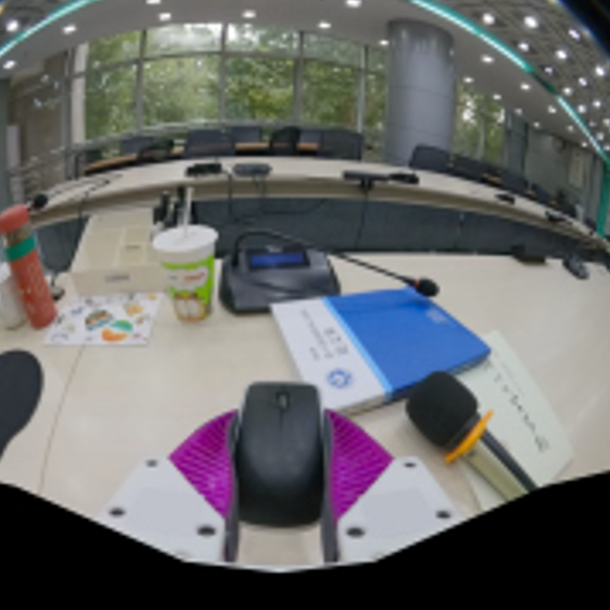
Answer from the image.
Input: The spot at (236,305) or the spot at (424,76): which one is farther away from the camera?
Output: the spot at (424,76)
Input: Please identify which of the spot at (209,141) and the spot at (352,277) is nearest the camera.
Output: the spot at (352,277)
Input: Pick the farther one: the spot at (431,131) or the spot at (468,110).
Output: the spot at (468,110)
Input: How far back from the lens is the spot at (383,536) (centimeters)? No need to be exact. Write numbers in words.
Output: six centimetres
